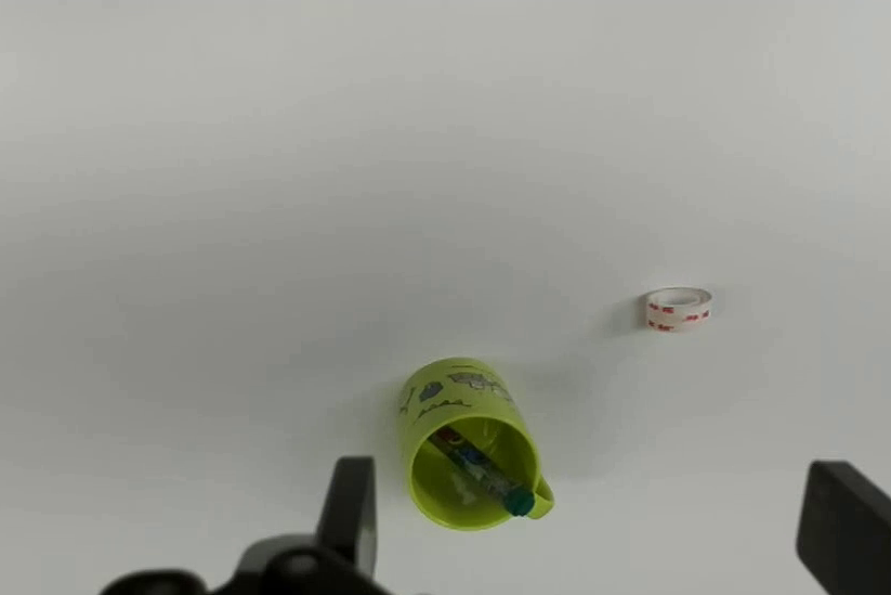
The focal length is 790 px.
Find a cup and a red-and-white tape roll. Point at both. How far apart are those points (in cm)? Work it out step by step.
Cup: at (456, 397), depth: about 50.4 cm
Red-and-white tape roll: at (678, 305), depth: about 53.3 cm
Gap in the image plane: about 16.2 cm
Depth gap = 53.3 - 50.4 = 2.9 cm
Straight-line distance = sqrt(gap in the image plane^2 + depth gap^2) = sqrt(16.2^2 + 2.9^2) = 16.5 cm
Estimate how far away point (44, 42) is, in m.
0.454
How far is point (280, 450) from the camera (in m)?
0.580
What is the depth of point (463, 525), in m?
0.516
